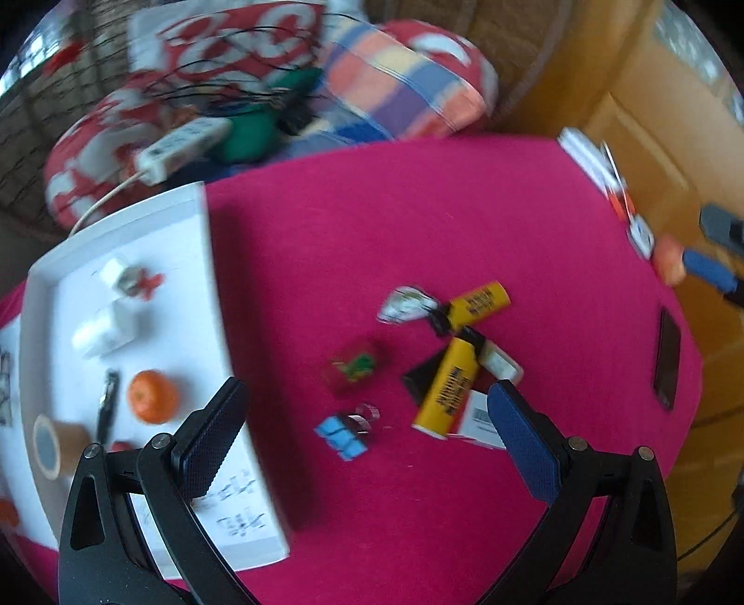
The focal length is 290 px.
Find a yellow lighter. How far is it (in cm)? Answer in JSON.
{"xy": [471, 307], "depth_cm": 22.3}
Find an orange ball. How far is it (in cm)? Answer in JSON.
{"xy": [153, 398], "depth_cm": 14.7}
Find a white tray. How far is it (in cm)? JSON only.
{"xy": [161, 234], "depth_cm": 22.4}
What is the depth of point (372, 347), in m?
0.19
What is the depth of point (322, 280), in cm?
23.0
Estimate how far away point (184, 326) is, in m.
0.20
